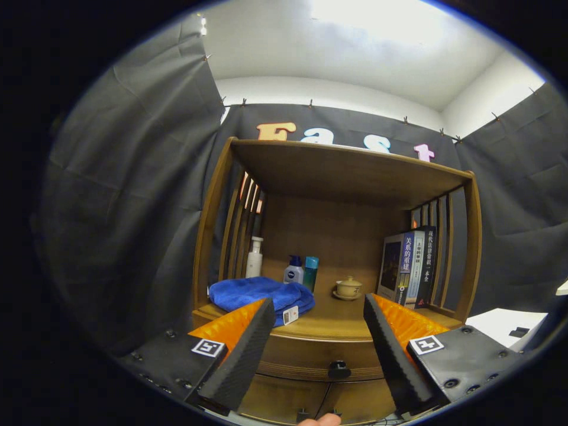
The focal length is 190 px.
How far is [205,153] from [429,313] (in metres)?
1.675

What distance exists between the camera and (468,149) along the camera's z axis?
0.969 meters

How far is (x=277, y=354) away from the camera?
307 millimetres

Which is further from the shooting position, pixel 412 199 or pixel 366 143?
pixel 366 143

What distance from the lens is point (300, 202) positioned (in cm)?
78.8

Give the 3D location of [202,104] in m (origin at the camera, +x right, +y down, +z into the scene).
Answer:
(-0.704, -0.983, 1.218)

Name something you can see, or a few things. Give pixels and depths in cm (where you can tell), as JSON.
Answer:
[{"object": "dark knob", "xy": [339, 370]}, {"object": "bottles", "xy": [293, 271], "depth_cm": 63.1}, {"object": "cabinet", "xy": [345, 177], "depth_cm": 56.0}, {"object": "folded blue towel", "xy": [260, 294]}]

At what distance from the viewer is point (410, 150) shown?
43.14 inches

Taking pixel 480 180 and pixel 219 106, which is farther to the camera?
pixel 219 106

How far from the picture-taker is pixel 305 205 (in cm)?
78.1

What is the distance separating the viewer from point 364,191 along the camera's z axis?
62.9 centimetres

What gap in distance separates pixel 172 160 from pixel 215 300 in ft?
3.569

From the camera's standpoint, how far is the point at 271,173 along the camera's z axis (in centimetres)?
63.1

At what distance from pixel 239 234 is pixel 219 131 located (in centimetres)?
113.9

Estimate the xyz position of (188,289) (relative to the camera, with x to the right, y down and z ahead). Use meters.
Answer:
(-0.680, 0.573, 1.113)

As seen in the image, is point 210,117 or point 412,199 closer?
point 412,199

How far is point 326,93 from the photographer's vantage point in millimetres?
1632

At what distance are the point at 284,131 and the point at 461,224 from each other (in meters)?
1.392
